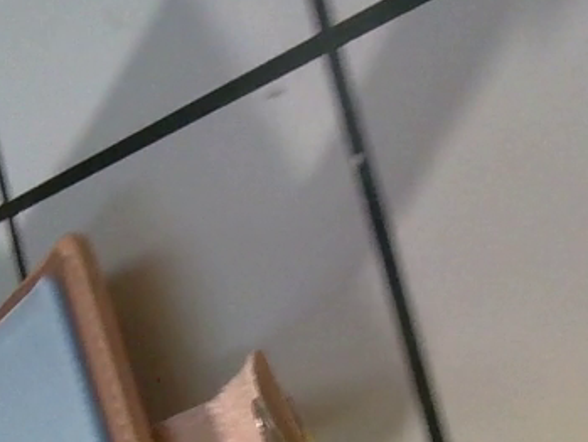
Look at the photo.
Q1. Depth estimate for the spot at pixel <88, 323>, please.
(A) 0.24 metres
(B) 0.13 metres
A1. B

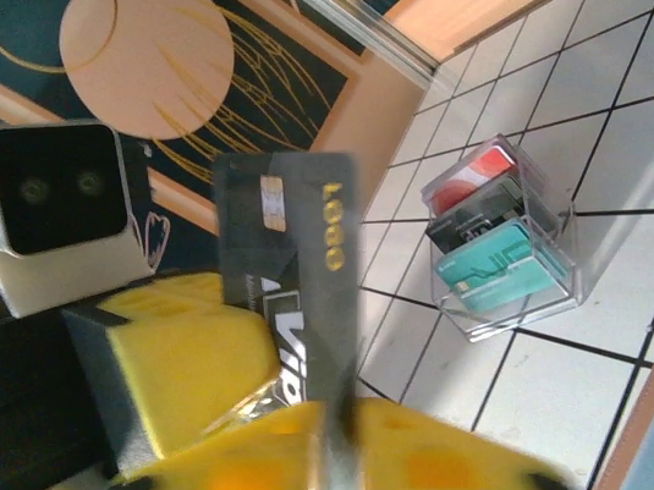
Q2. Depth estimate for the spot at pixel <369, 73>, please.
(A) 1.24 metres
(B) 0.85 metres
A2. B

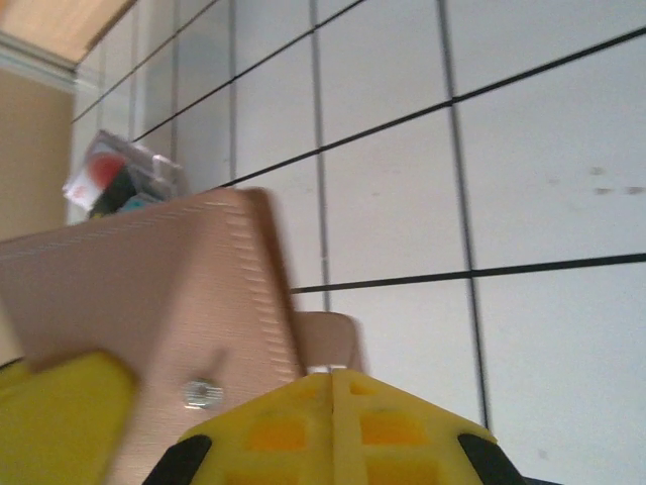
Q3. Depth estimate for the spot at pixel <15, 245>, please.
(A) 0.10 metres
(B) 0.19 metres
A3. A

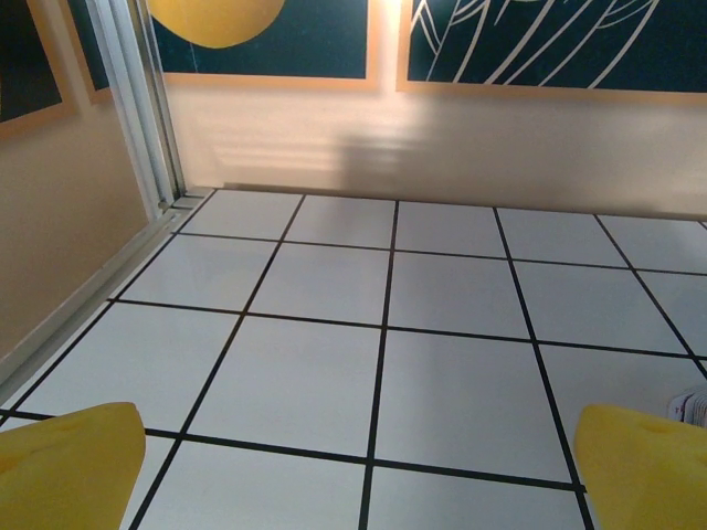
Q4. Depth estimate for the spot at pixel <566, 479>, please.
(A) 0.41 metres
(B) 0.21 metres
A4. B

